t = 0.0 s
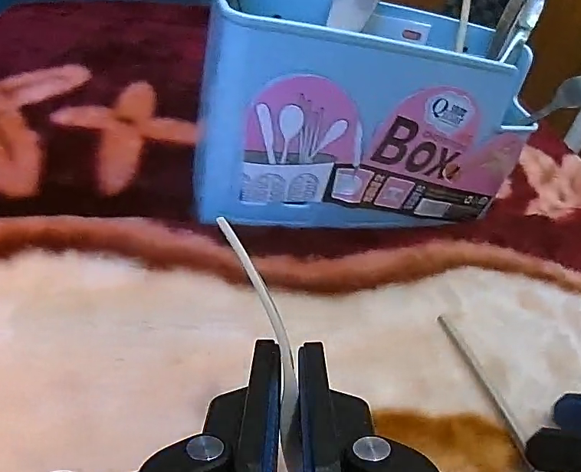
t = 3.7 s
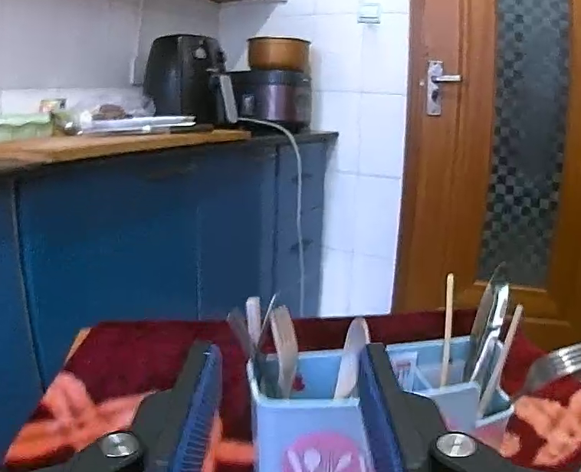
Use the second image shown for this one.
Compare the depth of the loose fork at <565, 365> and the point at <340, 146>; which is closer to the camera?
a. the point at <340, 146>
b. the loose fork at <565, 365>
b. the loose fork at <565, 365>
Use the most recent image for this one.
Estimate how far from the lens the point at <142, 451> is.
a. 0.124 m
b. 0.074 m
b. 0.074 m
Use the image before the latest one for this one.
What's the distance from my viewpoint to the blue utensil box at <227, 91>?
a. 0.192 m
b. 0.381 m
a. 0.192 m
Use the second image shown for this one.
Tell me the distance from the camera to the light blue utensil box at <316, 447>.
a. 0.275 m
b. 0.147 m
a. 0.275 m
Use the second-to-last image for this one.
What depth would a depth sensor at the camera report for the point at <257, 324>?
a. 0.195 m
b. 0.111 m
a. 0.195 m
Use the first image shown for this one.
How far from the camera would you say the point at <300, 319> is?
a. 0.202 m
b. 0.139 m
a. 0.202 m
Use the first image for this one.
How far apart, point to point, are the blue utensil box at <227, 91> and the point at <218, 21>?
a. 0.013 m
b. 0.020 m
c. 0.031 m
c. 0.031 m
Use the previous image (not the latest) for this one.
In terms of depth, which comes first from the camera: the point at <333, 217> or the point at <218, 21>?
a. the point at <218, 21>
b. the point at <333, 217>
a. the point at <218, 21>
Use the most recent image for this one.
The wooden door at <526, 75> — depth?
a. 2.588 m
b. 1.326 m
b. 1.326 m
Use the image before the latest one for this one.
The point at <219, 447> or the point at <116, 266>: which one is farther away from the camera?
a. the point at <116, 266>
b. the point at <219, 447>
a. the point at <116, 266>
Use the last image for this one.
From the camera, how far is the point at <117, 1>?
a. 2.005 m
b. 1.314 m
b. 1.314 m
